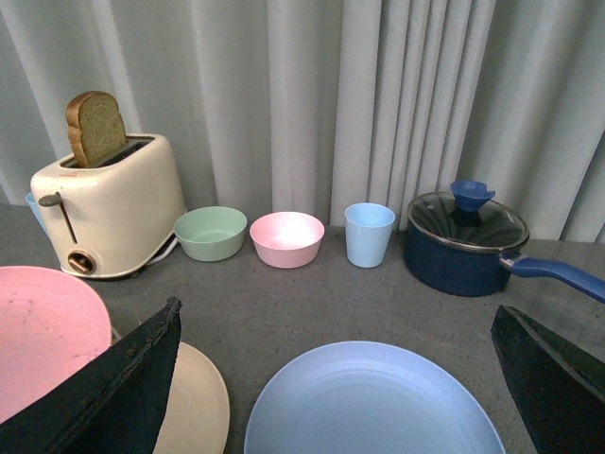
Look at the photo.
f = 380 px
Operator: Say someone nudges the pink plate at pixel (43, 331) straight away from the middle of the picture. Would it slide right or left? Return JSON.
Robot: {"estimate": "left"}
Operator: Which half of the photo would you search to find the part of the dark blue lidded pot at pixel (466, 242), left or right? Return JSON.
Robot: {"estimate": "right"}
